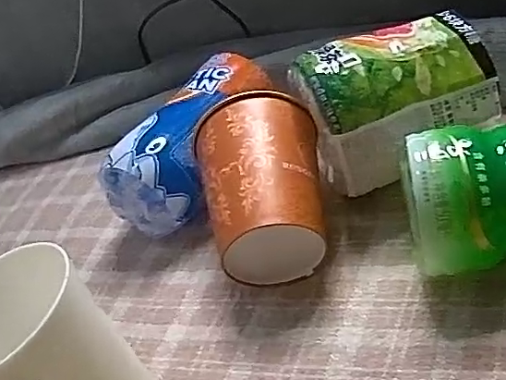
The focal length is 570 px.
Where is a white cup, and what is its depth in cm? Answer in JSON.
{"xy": [12, 295], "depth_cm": 22.8}
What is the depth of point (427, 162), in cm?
23.0
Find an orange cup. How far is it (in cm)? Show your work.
Pixel: (253, 140)
Endpoints: (251, 90), (269, 284)
Size in pixels = sqrt((269 - 251)^2 + (284 - 90)^2) = 195 px
True size: about 10.3 cm
Distance = focal length * true size / size in pixels = 570 * 10.3 / 195 = 30.1 cm
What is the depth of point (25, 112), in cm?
48.2
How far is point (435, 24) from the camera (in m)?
0.29
